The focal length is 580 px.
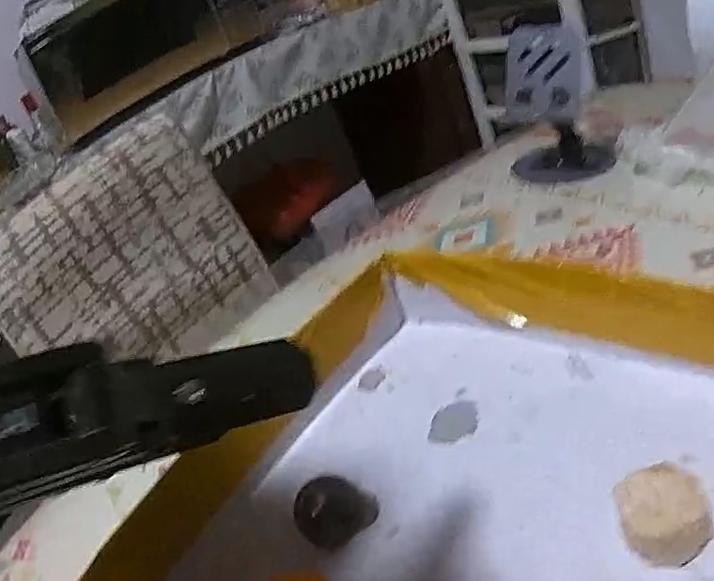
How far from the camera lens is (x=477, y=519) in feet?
0.616

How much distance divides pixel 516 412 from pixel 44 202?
78.2cm

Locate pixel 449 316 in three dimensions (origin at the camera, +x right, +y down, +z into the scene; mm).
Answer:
(46, 13, 284)

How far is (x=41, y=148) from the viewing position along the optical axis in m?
1.219

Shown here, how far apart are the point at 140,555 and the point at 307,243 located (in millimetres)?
1249

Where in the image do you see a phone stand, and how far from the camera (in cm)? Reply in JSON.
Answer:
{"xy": [558, 76], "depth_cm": 37.0}

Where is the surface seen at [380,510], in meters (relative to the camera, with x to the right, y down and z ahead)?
(0.008, 0.083, 0.208)

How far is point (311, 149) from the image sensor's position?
70.34 inches

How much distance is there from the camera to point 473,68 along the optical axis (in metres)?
1.447

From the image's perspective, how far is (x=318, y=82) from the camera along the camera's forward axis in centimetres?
127.5

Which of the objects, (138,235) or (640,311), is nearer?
(640,311)

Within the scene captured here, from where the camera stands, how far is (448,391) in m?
0.248

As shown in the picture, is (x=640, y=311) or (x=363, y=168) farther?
(x=363, y=168)

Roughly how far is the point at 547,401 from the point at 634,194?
7.67 inches

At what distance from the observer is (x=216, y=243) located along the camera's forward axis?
91.0 centimetres

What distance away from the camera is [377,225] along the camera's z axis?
0.436 meters

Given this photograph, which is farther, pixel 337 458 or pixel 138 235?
pixel 138 235

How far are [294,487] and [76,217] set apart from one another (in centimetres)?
70.6
